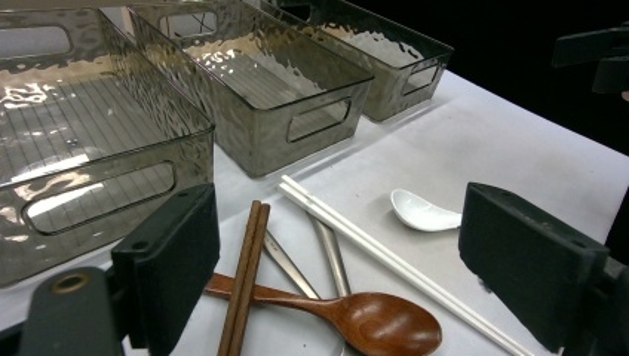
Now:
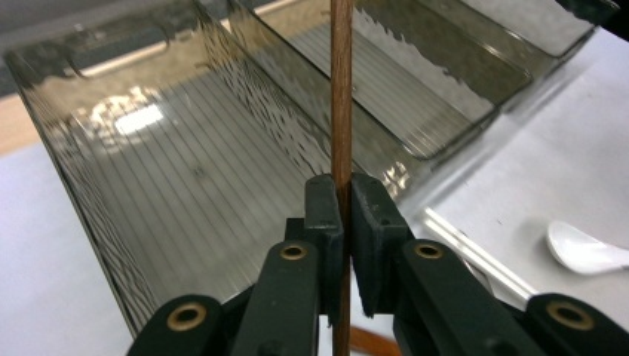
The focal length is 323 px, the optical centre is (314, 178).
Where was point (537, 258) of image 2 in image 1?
[388, 223]
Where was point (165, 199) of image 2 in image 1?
[28, 161]
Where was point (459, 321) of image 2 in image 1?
on the gripper
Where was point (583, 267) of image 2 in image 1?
[423, 225]
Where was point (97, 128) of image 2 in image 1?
out of view
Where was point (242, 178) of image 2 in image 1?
[115, 150]
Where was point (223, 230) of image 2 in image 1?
hidden
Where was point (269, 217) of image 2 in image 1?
[132, 179]
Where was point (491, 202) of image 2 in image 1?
[352, 181]
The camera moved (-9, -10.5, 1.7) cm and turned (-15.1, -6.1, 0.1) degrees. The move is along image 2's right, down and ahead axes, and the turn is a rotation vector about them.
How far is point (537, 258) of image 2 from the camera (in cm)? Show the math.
In image 1: (388, 223)
Lens distortion: small
Corrected for the turn = (388, 223) rotated by (15.1, 6.1, -0.1) degrees = (425, 137)
Disparity in y = 137 − 258 = -121 px
Pixels from centre = 137 − 178 = -41 px
Depth = (focal length × move down − pixels from centre × move ahead) ÷ disparity = (323 × (-10.5) − (-41) × 1.7) ÷ (-121) = (-3391.5 − (-69.7)) ÷ (-121) = -3321.8 ÷ (-121) = 27.5 cm
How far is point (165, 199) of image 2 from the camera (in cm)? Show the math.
In image 1: (28, 161)
Lens distortion: small
Corrected for the turn = (28, 161) rotated by (15.1, 6.1, -0.1) degrees = (73, 78)
Disparity in y = 78 − 199 = -121 px
Pixels from centre = 78 − 178 = -100 px
Depth = (focal length × move down − pixels from centre × move ahead) ÷ disparity = (323 × (-10.5) − (-100) × 1.7) ÷ (-121) = (-3391.5 − (-170)) ÷ (-121) = -3221.5 ÷ (-121) = 26.6 cm
